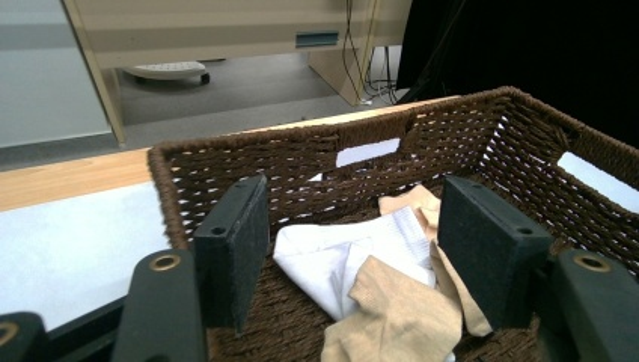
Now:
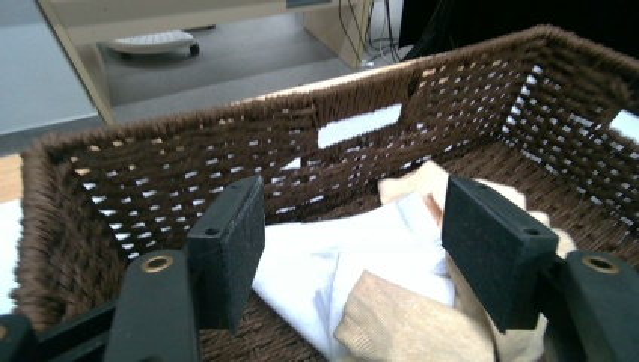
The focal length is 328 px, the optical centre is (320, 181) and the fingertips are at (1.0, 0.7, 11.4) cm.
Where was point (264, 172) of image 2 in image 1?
[295, 182]
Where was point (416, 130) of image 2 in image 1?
[410, 159]
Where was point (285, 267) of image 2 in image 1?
[307, 255]
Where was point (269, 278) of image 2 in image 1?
[295, 261]
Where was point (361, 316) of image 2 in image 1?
[368, 282]
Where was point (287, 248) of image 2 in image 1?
[308, 242]
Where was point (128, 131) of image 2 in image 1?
[212, 143]
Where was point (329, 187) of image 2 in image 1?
[340, 199]
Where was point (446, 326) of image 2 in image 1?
[428, 299]
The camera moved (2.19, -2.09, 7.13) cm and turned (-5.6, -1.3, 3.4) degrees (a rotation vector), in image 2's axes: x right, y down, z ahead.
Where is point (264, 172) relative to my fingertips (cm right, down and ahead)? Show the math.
Same point in image 1: (295, 182)
Lens distortion: small
Without the rotation = (295, 182) rotated by (5.6, 1.3, -3.4) degrees = (302, 151)
Shift in x = 302 - 264 = 38 px
Pixels from centre = 302 - 320 = -18 px
Depth = (focal length · move right - pixels from centre · move ahead) / shift = (328 · 2.19 - (-18) · 7.13) / 38 = (718.32 - (-128.34)) / 38 = 846.66 / 38 = 22.3 cm
Right of the camera = (x - centre x) · depth / focal length = (264 - 320) · 22.3 / 328 = -3.8 cm
Down from the camera = (y - centre y) · depth / focal length = (172 - 181) · 22.3 / 328 = -0.6 cm
Offset = (right, down, depth) - fingertips = (-3.8, -0.6, 22.3) - (1.0, 0.7, 11.4) = (-4.8, -1.3, 10.9) cm
Between the fingers? no
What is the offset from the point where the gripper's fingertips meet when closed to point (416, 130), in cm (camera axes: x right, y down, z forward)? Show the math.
Same point in image 1: (410, 159)
Lens distortion: small
Without the rotation = (410, 159) rotated by (5.6, 1.3, -3.4) degrees = (417, 121)
Shift in y = 121 - 130 = -9 px, too small to triangulate
Depth ≈ 27.5 cm
Right of the camera = (x - centre x) · depth / focal length = (416 - 320) · 27.5 / 328 = 8.0 cm
Down from the camera = (y - centre y) · depth / focal length = (130 - 181) · 27.5 / 328 = -4.3 cm
Offset = (right, down, depth) - fingertips = (8.0, -4.3, 27.5) - (1.0, 0.7, 11.4) = (7.0, -5.0, 16.1) cm
Between the fingers? no
